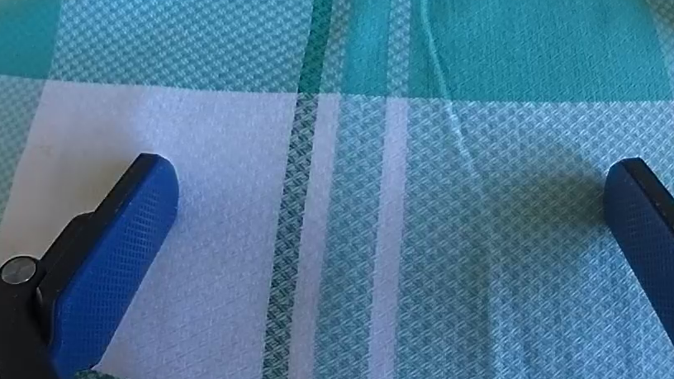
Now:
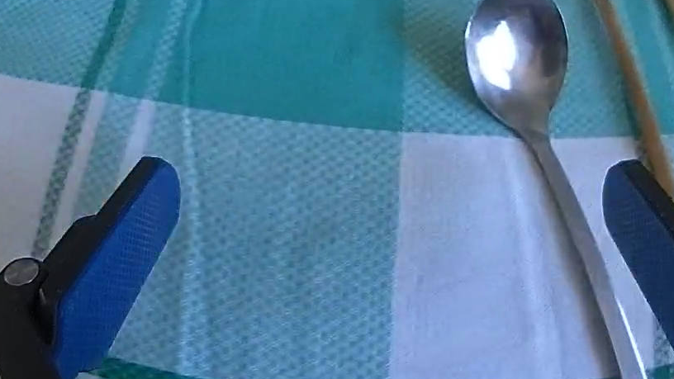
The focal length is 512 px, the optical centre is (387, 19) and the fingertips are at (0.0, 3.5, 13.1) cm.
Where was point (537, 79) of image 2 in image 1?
out of view
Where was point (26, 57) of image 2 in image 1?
[207, 62]
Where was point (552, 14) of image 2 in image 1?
out of view
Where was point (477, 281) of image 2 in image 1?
out of view
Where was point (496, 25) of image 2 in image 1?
out of view
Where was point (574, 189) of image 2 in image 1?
out of view
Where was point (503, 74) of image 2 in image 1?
out of view
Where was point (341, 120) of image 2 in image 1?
[617, 94]
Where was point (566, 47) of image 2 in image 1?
out of view
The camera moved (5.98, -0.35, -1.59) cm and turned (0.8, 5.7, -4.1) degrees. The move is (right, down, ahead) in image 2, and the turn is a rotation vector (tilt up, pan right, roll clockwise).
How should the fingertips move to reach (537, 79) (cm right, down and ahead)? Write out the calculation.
In image 1: out of view, so can't triangulate
Estimated depth ≈ 14.7 cm
Right of the camera ≈ 4.5 cm
Down from the camera ≈ 1.8 cm
Offset = (right, down, depth) - fingertips = (4.5, 1.8, 14.7) - (0.0, 3.5, 13.1) = (4.5, -1.7, 1.6) cm
Between the fingers? no
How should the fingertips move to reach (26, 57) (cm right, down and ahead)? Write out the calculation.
In image 1: (207, 62)
Lens distortion: too large to triangulate
Estimated depth ≈ 14.0 cm
Right of the camera ≈ -12.1 cm
Down from the camera ≈ 1.3 cm
Offset = (right, down, depth) - fingertips = (-12.1, 1.3, 14.0) - (0.0, 3.5, 13.1) = (-12.1, -2.2, 0.9) cm
Between the fingers? no
